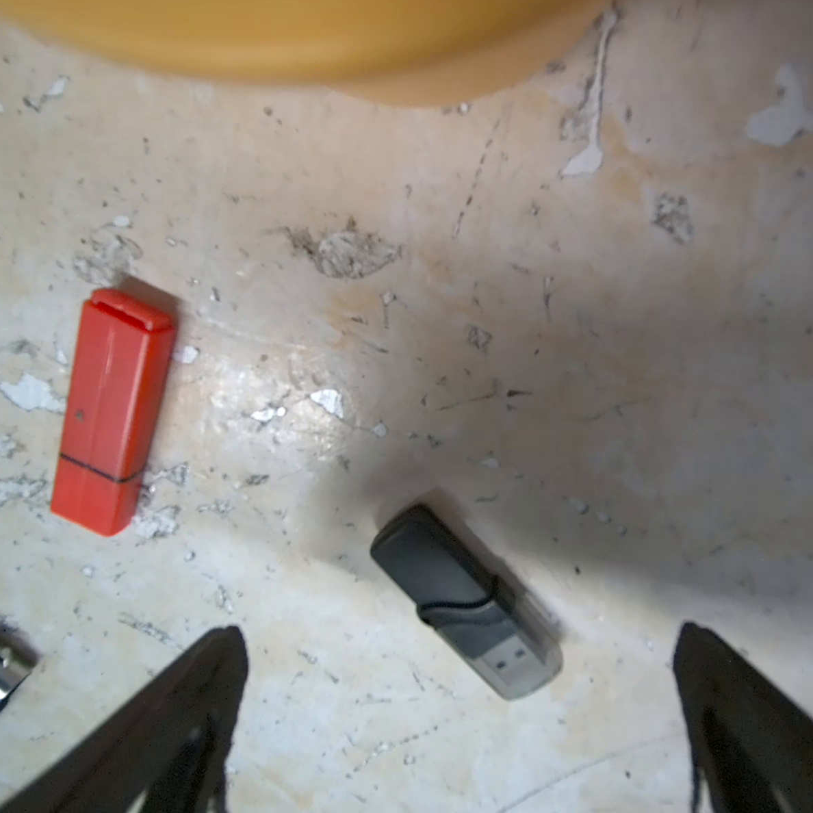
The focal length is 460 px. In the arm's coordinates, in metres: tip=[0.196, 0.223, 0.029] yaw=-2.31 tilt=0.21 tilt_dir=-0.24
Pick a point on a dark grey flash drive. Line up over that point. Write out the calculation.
Dark grey flash drive: at (456, 595)
Going straight down, the gripper lands at: (447, 606)
Offset right in the image ≈ 0.002 m
Offset up in the image ≈ 0.002 m
Image right, in the arm's axes = (cos(yaw), sin(yaw)) = (cos(-2.31), sin(-2.31)) = (-0.674, -0.739)
Image up, in the arm's axes = (-sin(yaw), cos(yaw)) = (0.739, -0.674)
Move = offset right * image right + offset up * image up = 0.002 * (-0.674, -0.739) + 0.002 * (0.739, -0.674) = (0.000, -0.003) m
Goal = tip + move = (0.196, 0.223) + (0.000, -0.003) = (0.196, 0.220) m
Length of the move = sqrt(0.000^2 + (-0.003)^2) = 0.003 m
Already lined up (within 0.02 m)? 0.003 < 0.02, so yes
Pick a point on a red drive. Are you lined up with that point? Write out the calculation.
Red drive: at (113, 411)
Going straight down, the gripper lands at: (447, 606)
Offset right in the image ≈ -0.074 m
Offset up in the image ≈ 0.043 m
Image right, in the arm's axes = (cos(yaw), sin(yaw)) = (cos(-2.31), sin(-2.31)) = (-0.674, -0.739)
Image up, in the arm's axes = (-sin(yaw), cos(yaw)) = (0.739, -0.674)
Move = offset right * image right + offset up * image up = -0.074 * (-0.674, -0.739) + 0.043 * (0.739, -0.674) = (0.082, 0.026) m
Goal = tip + move = (0.196, 0.223) + (0.082, 0.026) = (0.278, 0.249) m
Length of the move = sqrt(0.082^2 + 0.026^2) = 0.086 m
Lined up (within 0.02 m)? 0.086 >= 0.02, so no
